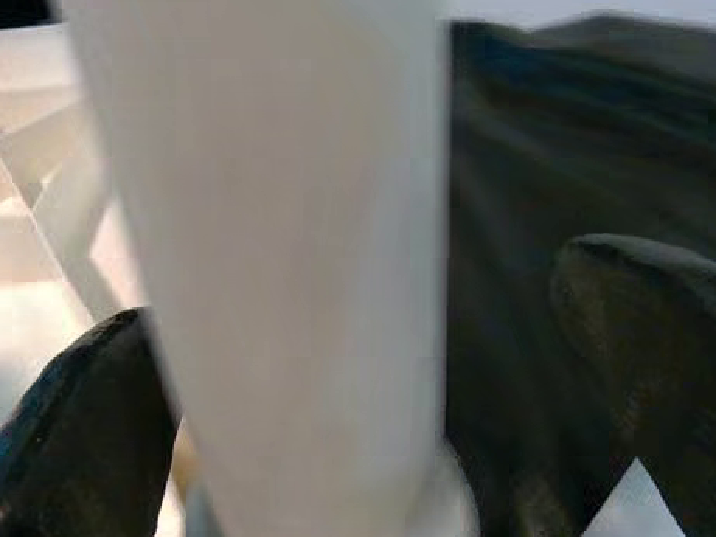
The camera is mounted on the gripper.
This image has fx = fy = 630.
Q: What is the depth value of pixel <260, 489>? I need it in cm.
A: From where the picture was taken, pixel <260, 489> is about 7.2 cm away.
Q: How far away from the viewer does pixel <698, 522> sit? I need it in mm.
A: The camera is separated from pixel <698, 522> by 74 mm.
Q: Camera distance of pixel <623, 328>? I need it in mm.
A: Pixel <623, 328> lies at roughly 86 mm from the camera.
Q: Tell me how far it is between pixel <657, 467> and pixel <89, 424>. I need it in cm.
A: Pixel <657, 467> and pixel <89, 424> sit about 6.8 cm from each other.
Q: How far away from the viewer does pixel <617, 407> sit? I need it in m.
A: The distance between the lens and pixel <617, 407> is 0.092 m.
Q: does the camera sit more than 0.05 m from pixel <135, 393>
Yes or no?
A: yes
